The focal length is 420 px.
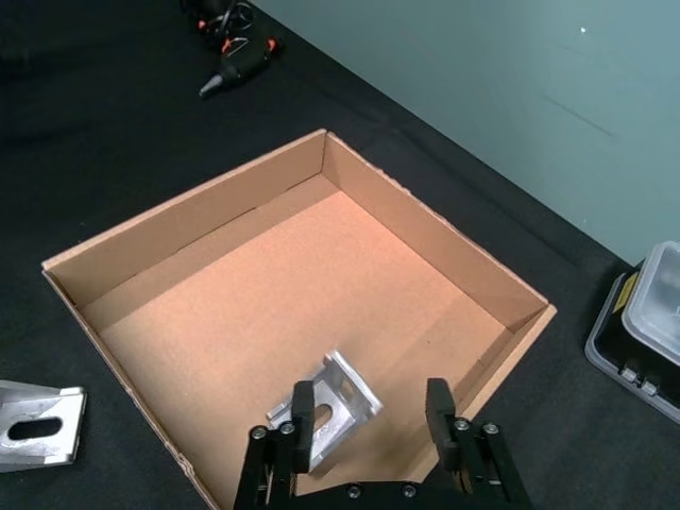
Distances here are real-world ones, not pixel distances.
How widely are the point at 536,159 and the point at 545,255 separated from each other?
364 mm

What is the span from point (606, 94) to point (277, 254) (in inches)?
19.13

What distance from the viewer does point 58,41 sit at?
39.7cm

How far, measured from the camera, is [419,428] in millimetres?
226

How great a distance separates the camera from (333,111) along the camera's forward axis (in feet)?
1.29

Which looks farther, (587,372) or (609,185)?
(609,185)

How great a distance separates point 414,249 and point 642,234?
451mm

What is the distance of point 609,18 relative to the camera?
47.8 cm

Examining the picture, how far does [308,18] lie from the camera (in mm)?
833

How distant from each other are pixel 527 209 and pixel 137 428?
1.053ft

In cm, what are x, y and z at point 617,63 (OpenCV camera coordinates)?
(33.1, -22.9, 49.3)

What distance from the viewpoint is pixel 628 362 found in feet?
0.82

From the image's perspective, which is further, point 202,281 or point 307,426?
point 202,281

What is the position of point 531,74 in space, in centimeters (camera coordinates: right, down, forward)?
(26.5, -24.9, 57.1)

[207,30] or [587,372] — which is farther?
[207,30]

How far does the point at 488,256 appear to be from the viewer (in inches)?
10.29

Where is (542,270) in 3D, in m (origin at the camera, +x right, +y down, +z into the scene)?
(0.154, 0.011, 0.315)

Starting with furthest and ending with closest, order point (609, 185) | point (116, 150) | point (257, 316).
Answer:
point (609, 185)
point (116, 150)
point (257, 316)

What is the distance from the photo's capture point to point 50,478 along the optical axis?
0.622 feet

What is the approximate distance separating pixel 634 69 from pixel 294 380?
0.53 m

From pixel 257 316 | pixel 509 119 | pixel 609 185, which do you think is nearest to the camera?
pixel 257 316

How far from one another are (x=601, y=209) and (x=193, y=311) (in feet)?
1.92

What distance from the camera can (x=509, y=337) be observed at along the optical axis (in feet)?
0.89
